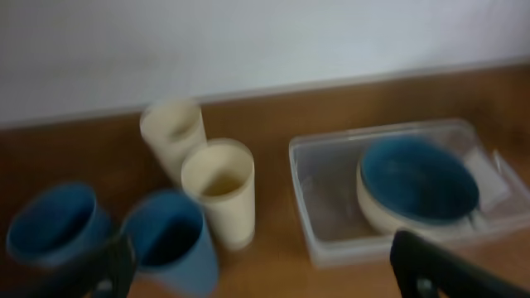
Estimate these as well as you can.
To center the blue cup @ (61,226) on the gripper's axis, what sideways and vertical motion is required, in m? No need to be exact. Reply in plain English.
The alignment correction needed for the blue cup @ (61,226) in the gripper's own frame is 0.25 metres left and 0.16 metres down.
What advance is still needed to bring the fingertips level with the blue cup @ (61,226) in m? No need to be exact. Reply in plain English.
In the pointing direction, the distance still to close between the jaws and the blue cup @ (61,226) is 0.18 metres.
